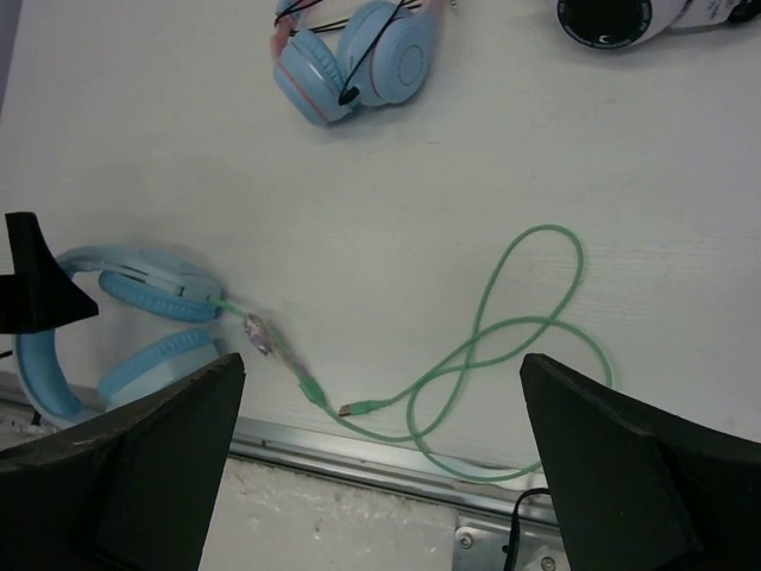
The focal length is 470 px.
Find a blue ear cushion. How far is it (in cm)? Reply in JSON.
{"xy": [136, 294], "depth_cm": 42.6}
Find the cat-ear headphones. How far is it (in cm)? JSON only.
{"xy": [601, 24], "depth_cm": 33.7}
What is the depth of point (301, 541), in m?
0.413
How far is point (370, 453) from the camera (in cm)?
40.6
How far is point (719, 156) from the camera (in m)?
0.336
